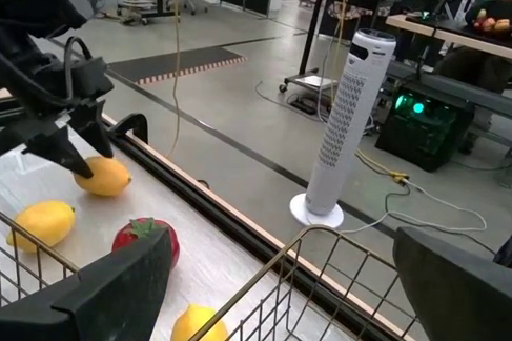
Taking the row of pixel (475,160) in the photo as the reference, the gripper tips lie below it.
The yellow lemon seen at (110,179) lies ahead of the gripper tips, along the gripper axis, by 33.6 cm.
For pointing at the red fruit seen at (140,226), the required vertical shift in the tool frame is down.
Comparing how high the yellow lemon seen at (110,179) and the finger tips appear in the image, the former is higher.
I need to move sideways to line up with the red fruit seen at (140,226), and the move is 12.8 cm to the left.
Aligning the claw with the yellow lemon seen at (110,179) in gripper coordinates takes 20.0 cm to the left and 9.6 cm down.
